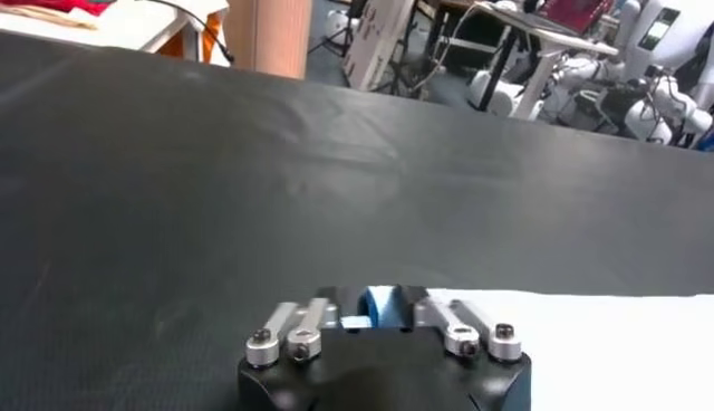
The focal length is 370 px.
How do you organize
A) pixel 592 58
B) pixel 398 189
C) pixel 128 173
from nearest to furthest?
1. pixel 128 173
2. pixel 398 189
3. pixel 592 58

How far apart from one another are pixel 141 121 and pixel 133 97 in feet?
0.158

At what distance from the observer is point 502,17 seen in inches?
64.24

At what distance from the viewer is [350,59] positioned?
292.3cm

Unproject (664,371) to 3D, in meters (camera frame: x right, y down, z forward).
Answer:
(0.215, 0.115, 0.255)

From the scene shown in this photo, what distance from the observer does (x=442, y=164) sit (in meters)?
0.392

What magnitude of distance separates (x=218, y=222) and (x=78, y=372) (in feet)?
0.381

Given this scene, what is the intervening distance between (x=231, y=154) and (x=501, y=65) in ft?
7.594

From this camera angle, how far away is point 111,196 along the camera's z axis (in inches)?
10.17

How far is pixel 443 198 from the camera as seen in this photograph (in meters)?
0.343

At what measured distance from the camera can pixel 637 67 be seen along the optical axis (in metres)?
1.635

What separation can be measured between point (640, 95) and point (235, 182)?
1.577 m

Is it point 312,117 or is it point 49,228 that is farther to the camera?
point 312,117

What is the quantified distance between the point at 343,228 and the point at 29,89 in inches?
12.82

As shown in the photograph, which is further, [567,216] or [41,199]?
[567,216]

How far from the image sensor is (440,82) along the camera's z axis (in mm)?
3374

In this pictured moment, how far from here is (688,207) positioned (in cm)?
43.9

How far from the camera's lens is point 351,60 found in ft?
9.448

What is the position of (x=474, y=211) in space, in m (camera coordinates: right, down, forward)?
(0.108, 0.005, 0.338)

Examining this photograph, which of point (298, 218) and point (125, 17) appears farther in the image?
point (125, 17)

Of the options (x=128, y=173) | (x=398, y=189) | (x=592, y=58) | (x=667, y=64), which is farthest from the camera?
(x=592, y=58)

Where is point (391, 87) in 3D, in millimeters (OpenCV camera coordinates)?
(208, -734, 2267)

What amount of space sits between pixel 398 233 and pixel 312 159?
0.115m
